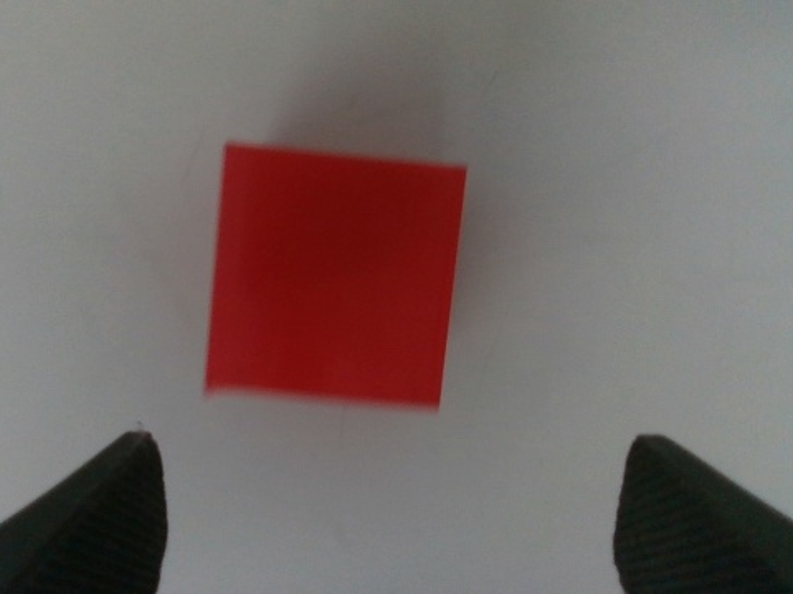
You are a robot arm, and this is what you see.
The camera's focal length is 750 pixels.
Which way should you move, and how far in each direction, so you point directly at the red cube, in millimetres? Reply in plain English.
Slide 10mm to the left and 22mm up.
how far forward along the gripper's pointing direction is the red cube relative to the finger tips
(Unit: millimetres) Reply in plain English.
45mm more.
